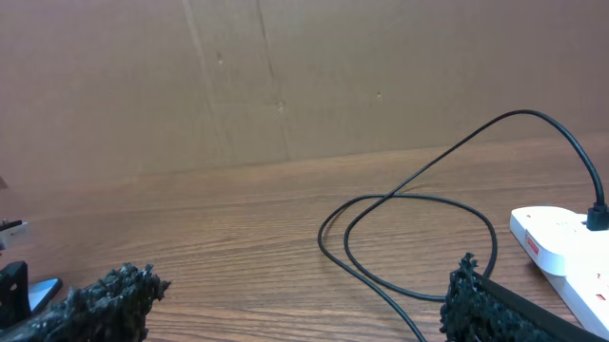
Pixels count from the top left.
how much to nudge the hand left or right for the connector
(in centimeters) 24.1 centimetres to the right
In the approach direction, what's the distance between the fingertips and the connector in centimeters? about 14.2 centimetres
